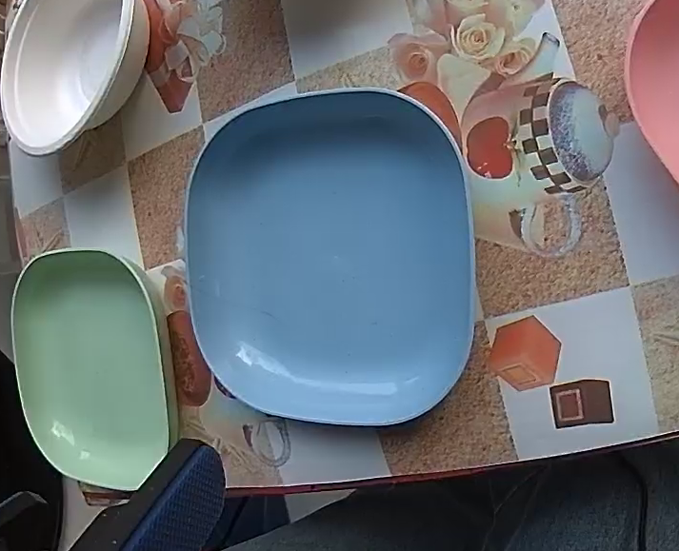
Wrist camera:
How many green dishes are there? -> There is one green dish.
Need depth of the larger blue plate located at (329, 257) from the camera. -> 23.0 cm
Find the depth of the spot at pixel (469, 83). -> 19.3 cm
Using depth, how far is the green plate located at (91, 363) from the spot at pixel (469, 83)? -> 23.2 cm
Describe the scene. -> Several empty dishes sit on a table with a patterned covering of checks, roses and a teapot. A blue rounded-square plate is in the middle, with a green one at the lower left, a white bowl at the upper left and part of a pink dish at the right edge. A dark gripper finger shows at the lower left, and dark fabric is visible below the table edge.
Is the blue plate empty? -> Yes, the blue plate is empty.
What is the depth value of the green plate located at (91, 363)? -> 29.2 cm
